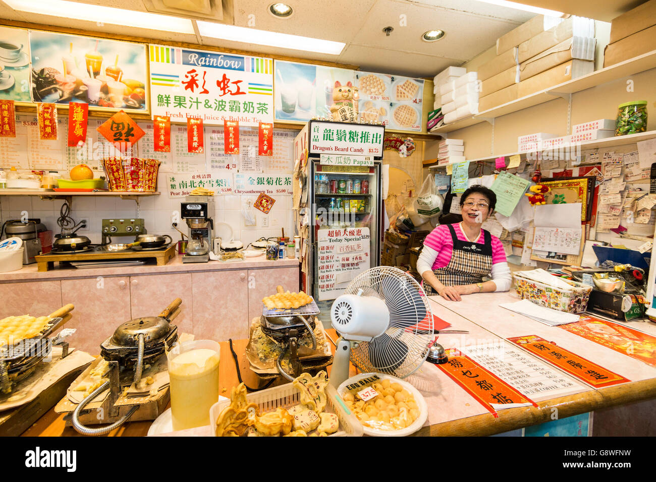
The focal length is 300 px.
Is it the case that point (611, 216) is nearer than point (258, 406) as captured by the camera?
No

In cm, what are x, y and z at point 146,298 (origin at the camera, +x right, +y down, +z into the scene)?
(-183, 58, 306)

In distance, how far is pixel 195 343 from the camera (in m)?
1.03

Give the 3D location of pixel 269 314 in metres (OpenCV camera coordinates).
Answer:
(-0.23, 0.28, 1.16)

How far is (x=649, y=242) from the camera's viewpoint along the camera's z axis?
217 centimetres

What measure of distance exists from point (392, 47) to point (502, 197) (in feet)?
7.12

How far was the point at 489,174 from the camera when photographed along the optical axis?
3.57 metres

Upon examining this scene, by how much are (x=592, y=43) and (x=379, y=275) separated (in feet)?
9.90

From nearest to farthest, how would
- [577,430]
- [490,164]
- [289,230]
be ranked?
[577,430], [490,164], [289,230]

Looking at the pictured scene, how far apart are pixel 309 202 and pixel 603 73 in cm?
271

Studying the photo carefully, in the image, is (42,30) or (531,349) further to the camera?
(42,30)

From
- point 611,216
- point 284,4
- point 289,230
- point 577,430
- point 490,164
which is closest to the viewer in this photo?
point 577,430

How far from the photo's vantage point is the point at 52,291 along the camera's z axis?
2838mm

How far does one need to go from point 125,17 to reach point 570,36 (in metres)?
4.17

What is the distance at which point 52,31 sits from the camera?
3.13 meters

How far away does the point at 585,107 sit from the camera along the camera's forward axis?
2.65 meters

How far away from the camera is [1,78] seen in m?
3.02

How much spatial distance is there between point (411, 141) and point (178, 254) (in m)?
3.56

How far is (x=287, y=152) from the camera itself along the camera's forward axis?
4105 mm

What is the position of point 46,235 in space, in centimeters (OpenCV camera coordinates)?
(-305, -6, 329)

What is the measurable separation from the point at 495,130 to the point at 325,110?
209 centimetres

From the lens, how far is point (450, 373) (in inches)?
49.0

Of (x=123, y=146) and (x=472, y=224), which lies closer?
(x=472, y=224)
